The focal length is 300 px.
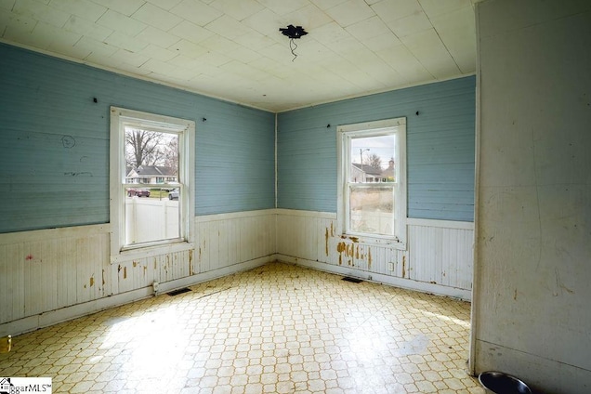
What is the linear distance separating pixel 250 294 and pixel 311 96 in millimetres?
3045

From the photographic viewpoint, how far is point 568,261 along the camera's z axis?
1.94 metres

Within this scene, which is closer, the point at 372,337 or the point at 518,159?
the point at 518,159

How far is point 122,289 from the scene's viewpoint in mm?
3626

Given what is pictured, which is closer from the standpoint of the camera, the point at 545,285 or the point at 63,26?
the point at 545,285

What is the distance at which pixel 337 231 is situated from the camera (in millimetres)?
4864

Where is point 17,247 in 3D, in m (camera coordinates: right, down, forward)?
(-2.69, 0.49, 2.90)

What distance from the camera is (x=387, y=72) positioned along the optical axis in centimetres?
368

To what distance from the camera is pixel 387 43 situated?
2893 millimetres

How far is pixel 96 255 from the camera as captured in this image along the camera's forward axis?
11.2 feet

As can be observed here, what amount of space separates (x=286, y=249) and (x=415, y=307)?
255cm

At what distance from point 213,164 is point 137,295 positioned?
80.5 inches

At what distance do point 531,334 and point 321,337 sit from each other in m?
1.64

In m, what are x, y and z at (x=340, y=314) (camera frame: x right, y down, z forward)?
(0.51, 1.32, 3.37)

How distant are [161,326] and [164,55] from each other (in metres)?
2.81

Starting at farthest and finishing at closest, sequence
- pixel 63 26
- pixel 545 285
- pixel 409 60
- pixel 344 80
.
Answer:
pixel 344 80, pixel 409 60, pixel 63 26, pixel 545 285

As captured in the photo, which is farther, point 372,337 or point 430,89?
point 430,89

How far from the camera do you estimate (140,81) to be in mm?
3757

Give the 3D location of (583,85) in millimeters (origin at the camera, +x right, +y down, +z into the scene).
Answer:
(1804, -696, 1880)

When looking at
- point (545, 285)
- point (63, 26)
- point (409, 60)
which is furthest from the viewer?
point (409, 60)

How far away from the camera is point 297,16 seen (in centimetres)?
241

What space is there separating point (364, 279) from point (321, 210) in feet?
4.25

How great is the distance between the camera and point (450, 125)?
3.85 meters
